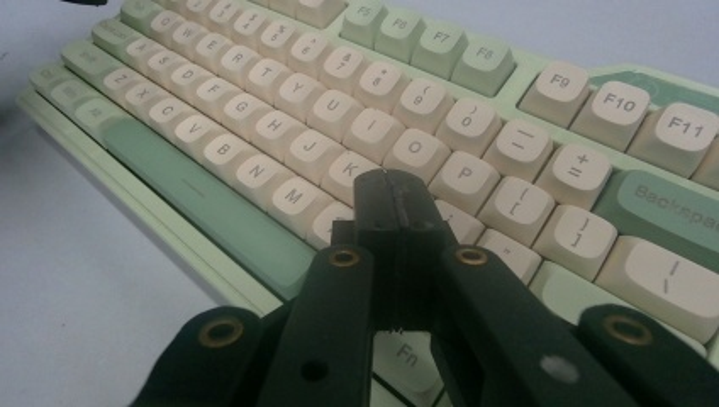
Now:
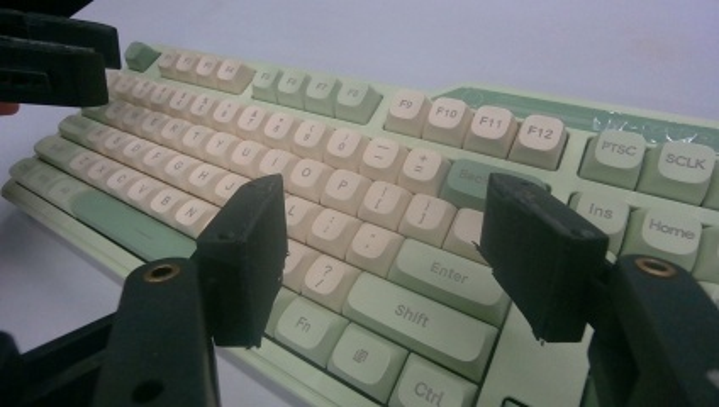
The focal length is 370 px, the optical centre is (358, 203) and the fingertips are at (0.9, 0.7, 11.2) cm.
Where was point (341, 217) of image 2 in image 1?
[462, 217]
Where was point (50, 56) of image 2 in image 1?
out of view
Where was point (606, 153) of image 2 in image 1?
out of view
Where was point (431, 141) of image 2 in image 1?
[581, 135]
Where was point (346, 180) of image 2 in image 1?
[471, 168]
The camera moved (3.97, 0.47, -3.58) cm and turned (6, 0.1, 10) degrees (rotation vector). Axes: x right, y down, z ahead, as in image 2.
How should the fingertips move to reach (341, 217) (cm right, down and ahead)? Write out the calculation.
Match in image 1: (462, 217)
Lens distortion: small
Without the rotation = (462, 217) rotated by (-6, -0.1, -10) degrees = (466, 237)
Shift in x = 466 - 341 = 125 px
Pixels from centre = 466 - 358 = 108 px
Depth = (focal length × move right - pixels from centre × move ahead) / shift = (370 × 3.97 - 108 × (-3.58)) / 125 = (1468.9 - (-386.64)) / 125 = 1855.54 / 125 = 14.8 cm
Right of the camera = (x - centre x) × depth / focal length = (341 - 358) × 14.8 / 370 = -0.7 cm
Down from the camera = (y - centre y) × depth / focal length = (217 - 203) × 14.8 / 370 = 0.6 cm
Offset = (right, down, depth) - fingertips = (-0.7, 0.6, 14.8) - (0.9, 0.7, 11.2) = (-1.6, -0.1, 3.6) cm
Would closing now pinch that exact spot? no
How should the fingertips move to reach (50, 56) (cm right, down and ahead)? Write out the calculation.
Match in image 1: out of view, so can't triangulate
Estimated depth ≈ 15.1 cm
Right of the camera = (x - centre x) × depth / focal length = (50 - 358) × 15.1 / 370 = -12.6 cm
Down from the camera = (y - centre y) × depth / focal length = (56 - 203) × 15.1 / 370 = -6.0 cm
Offset = (right, down, depth) - fingertips = (-12.6, -6.0, 15.1) - (0.9, 0.7, 11.2) = (-13.5, -6.7, 3.9) cm
Would closing now pinch that exact spot? no
